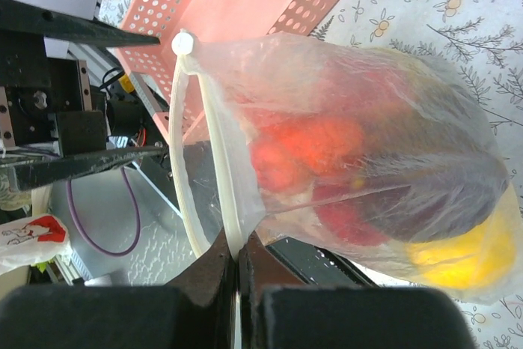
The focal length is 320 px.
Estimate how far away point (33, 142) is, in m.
0.273
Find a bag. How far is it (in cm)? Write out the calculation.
Position in the image: (18, 243)
Endpoints: (14, 221), (23, 265)
Size in pixels = √((23 − 14)² + (265 − 221)²) = 45 px
True size ≈ 10.5 cm
Distance from the camera = focal length × true size / size in pixels = 320 × 10.5 / 45 = 74.7 cm
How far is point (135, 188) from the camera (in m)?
0.625
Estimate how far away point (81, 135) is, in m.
0.299
